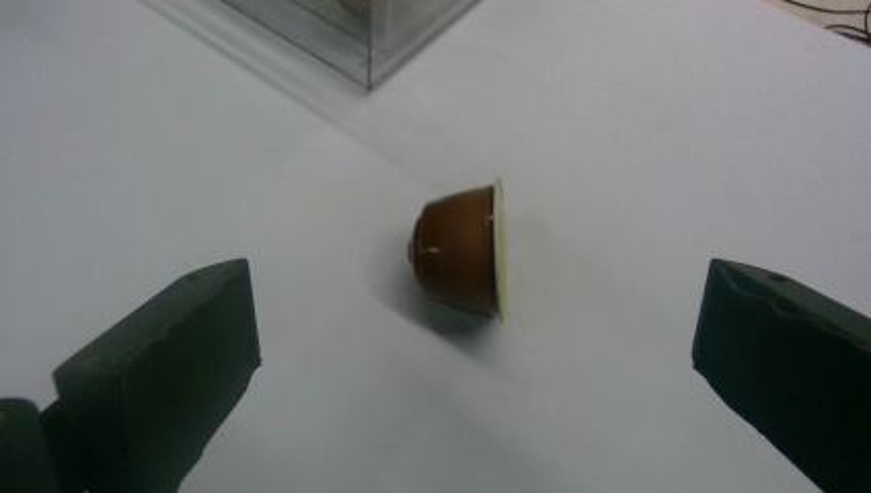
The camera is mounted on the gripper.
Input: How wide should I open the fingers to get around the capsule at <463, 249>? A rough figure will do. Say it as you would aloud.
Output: Three centimetres
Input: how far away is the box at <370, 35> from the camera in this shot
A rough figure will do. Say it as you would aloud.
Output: Twenty-one centimetres
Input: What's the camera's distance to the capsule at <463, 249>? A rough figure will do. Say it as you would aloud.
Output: Fifteen centimetres
